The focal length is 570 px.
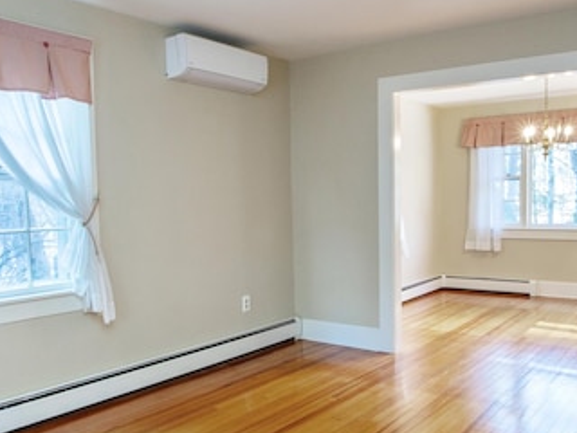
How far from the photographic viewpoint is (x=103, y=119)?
3536 millimetres

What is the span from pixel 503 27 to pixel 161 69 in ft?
7.61

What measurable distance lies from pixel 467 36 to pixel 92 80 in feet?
8.33

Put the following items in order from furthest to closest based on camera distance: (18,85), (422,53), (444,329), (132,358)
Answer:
(444,329) > (422,53) > (132,358) > (18,85)

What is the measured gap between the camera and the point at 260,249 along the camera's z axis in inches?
185

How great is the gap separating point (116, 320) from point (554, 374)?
2.96 metres

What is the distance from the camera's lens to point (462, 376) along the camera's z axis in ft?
12.8

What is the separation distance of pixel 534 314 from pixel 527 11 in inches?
129

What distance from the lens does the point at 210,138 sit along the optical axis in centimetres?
425

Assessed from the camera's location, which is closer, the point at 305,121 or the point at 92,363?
the point at 92,363

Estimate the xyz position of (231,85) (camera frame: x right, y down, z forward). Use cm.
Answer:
(-42, -95, 428)

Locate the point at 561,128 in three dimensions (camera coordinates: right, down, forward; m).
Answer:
(3.00, -0.95, 6.39)

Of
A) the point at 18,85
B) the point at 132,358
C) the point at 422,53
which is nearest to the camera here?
the point at 18,85

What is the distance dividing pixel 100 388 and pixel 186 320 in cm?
80

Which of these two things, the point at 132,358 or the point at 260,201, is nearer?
the point at 132,358

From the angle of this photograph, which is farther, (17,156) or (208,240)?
(208,240)

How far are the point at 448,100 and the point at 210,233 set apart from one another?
405 centimetres

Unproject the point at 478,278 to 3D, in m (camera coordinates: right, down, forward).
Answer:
(2.46, 0.82, 7.40)

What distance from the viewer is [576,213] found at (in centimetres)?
676

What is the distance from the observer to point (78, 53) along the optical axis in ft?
11.0

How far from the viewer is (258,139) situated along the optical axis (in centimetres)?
470

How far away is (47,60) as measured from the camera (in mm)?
3190

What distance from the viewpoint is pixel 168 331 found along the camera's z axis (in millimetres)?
3917
